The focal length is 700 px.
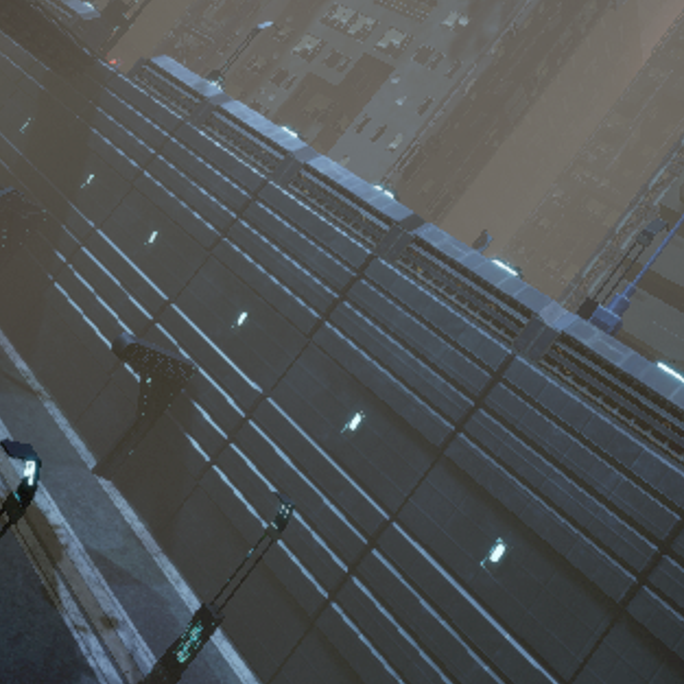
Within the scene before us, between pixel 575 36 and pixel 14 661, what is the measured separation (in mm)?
49289

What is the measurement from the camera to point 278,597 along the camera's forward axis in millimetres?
22162

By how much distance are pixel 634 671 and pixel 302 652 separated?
29.3 feet

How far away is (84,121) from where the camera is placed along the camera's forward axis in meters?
32.6

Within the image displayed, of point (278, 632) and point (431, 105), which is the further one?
point (431, 105)

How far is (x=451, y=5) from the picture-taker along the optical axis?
43159 mm

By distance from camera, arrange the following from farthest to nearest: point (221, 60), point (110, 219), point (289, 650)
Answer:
point (221, 60), point (110, 219), point (289, 650)

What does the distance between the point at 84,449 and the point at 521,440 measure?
15.8m

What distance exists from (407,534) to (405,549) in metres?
0.42

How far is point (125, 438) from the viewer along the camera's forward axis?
25318 millimetres

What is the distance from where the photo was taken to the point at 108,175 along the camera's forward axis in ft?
102

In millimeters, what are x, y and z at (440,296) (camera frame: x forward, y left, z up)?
(22748, -3228, 1610)

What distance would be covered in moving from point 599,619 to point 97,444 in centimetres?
1786

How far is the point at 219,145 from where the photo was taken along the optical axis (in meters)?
28.4

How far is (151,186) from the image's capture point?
29275 millimetres

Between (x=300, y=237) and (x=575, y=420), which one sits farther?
(x=300, y=237)

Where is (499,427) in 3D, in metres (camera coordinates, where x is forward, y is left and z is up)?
(20.42, -4.53, -2.31)

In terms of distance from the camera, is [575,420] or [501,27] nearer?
[575,420]

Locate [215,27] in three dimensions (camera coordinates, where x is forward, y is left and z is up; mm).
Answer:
(48435, 9217, 22971)

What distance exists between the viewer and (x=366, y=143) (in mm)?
42954

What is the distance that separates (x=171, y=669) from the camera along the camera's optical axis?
17406 millimetres

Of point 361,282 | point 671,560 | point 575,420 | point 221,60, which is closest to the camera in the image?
point 671,560

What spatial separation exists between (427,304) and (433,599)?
8.46m
